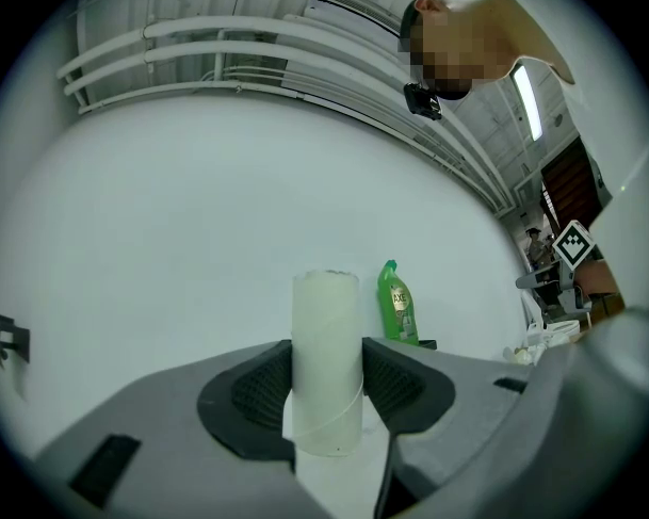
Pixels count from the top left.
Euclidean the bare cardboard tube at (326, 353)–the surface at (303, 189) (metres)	0.49
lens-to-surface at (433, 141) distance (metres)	1.22
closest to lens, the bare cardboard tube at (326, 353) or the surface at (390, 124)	bare cardboard tube at (326, 353)
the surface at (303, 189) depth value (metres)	0.49
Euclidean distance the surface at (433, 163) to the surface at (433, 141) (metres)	0.25
